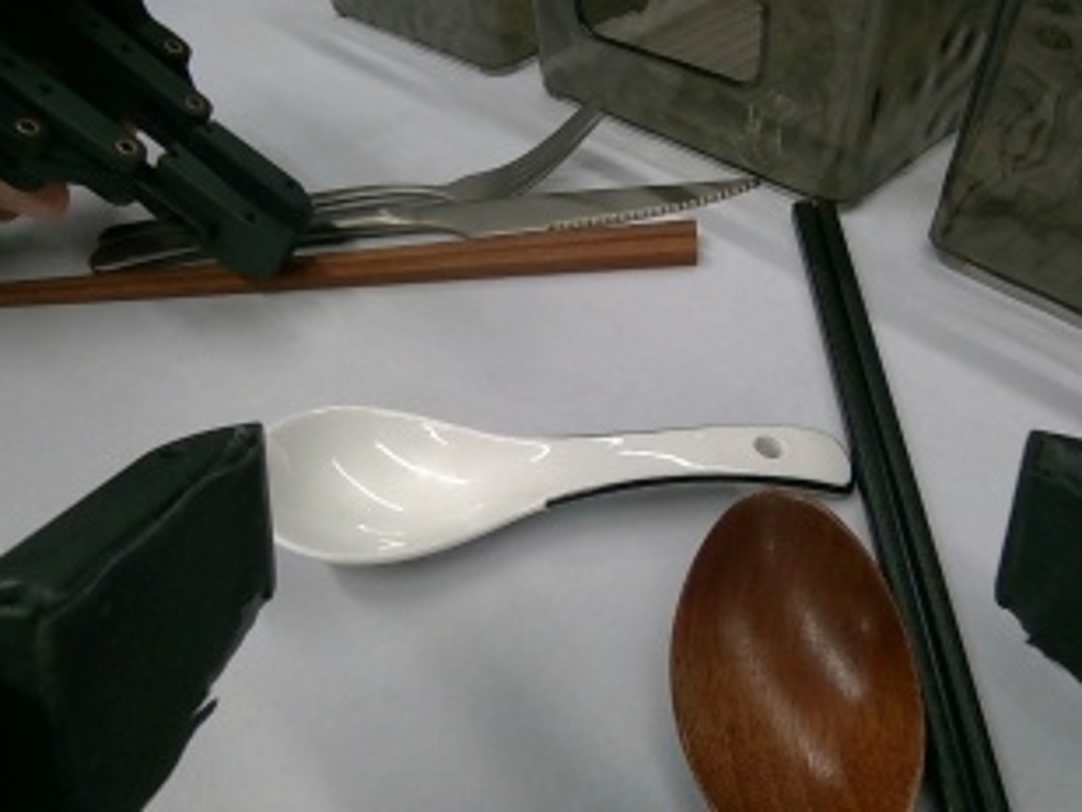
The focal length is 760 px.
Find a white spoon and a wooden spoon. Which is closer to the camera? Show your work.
White spoon: at (393, 484), depth: about 17.0 cm
Wooden spoon: at (796, 698), depth: about 13.3 cm
Compare the depths: 13.3 < 17.0
Closer: wooden spoon
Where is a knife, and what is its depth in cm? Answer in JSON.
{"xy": [586, 215], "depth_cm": 25.0}
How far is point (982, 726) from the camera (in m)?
0.13
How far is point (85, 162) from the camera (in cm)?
20.4
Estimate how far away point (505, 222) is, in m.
0.25
